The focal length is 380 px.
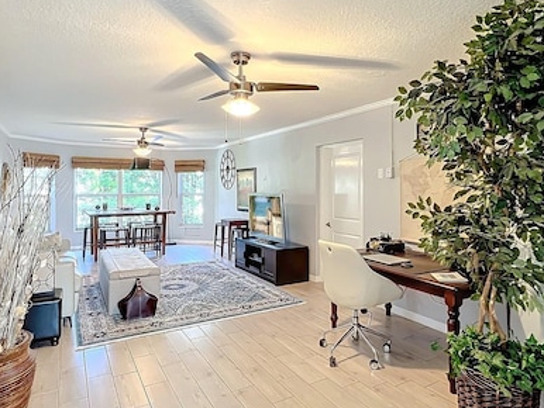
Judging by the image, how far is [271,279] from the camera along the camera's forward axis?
218 inches

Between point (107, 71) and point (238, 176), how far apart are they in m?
4.69

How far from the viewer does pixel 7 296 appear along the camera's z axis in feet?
7.77

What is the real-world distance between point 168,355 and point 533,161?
3.00m

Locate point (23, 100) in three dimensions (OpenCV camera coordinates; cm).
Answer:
(-284, -120, 460)

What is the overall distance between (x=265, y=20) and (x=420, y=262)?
2.37 m

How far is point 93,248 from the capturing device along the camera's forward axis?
307 inches

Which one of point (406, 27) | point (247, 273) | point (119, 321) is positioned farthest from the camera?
point (247, 273)

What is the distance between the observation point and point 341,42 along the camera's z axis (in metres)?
2.60

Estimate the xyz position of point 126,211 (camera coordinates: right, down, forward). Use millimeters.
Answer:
(-3014, 145, 8284)

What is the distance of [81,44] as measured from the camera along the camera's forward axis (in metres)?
2.75

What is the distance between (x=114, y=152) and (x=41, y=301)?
6.17 metres

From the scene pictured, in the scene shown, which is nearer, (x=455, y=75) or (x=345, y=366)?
(x=455, y=75)

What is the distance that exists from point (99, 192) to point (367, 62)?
7.75 meters

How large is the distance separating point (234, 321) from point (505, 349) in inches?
105

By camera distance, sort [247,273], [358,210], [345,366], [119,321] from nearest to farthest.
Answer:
1. [345,366]
2. [119,321]
3. [358,210]
4. [247,273]

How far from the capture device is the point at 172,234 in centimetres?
961

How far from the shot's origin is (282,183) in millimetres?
6556

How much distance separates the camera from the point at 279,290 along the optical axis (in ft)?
16.9

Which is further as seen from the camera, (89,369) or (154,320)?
(154,320)

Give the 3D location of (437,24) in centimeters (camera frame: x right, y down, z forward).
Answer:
(105, -113, 227)

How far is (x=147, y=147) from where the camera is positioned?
6538 mm

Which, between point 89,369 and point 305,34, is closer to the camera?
point 305,34
